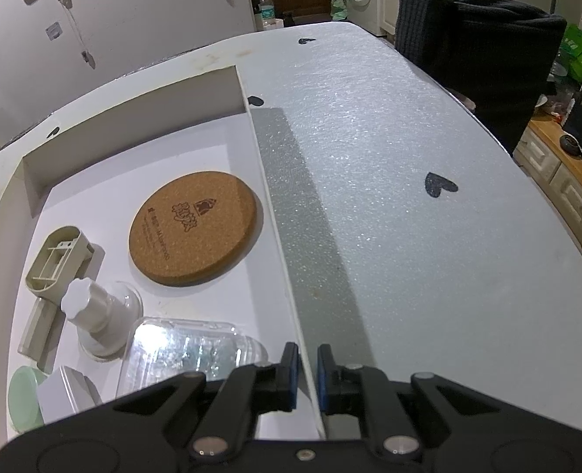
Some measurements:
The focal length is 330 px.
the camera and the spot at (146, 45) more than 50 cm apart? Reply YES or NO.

YES.

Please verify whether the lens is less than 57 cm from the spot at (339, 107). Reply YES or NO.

YES.

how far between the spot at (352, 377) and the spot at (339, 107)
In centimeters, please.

Best guess: 27.3 cm.

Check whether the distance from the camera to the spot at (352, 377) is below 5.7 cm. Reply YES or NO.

NO.

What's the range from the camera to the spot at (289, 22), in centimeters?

I'd say 251.9 cm.

